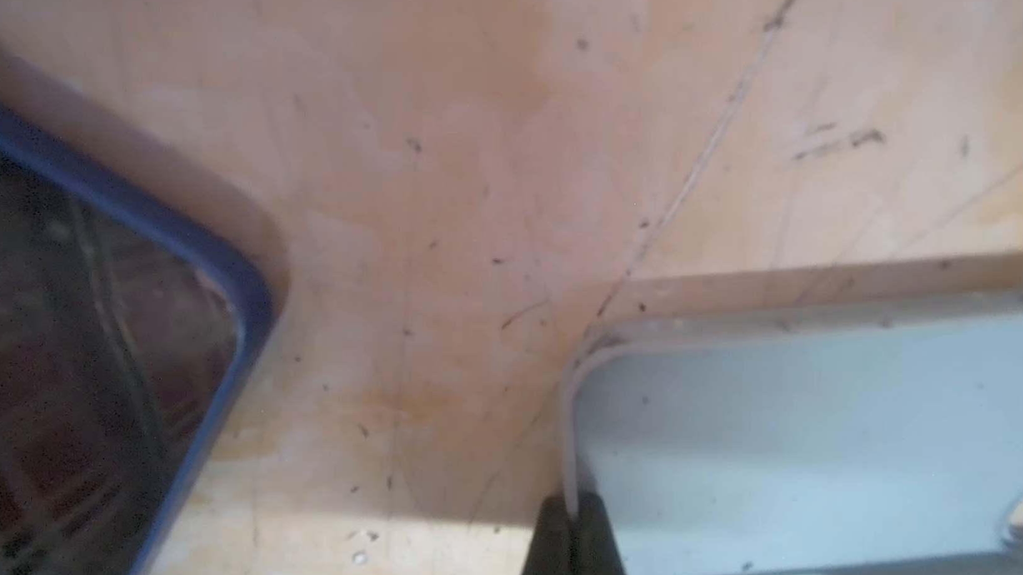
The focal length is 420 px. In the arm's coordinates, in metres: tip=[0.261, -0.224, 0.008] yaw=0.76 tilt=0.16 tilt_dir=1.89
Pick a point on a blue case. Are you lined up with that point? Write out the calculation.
Blue case: pixel (872, 431)
Where the gripper would land: (567, 514)
Gap right in the image ≈ 0.067 m
Gap up in the image ≈ 0.021 m
Image right, in the arm's axes = (cos(yaw), sin(yaw)) = (cos(0.76), sin(0.76)) = (0.725, 0.689)
Image up, in the arm's axes = (-sin(yaw), cos(yaw)) = (-0.689, 0.725)
Move = gap right × image right + gap up × image up = 0.067 × (0.725, 0.689) + 0.021 × (-0.689, 0.725) = (0.034, 0.061) m
Goal = tip + move = (0.261, -0.224) + (0.034, 0.061) = (0.295, -0.163) m
Length of the move = √(0.034² + 0.061²) = 0.070 m
Lined up (within 0.02 m)? 0.070 ≥ 0.02, so no
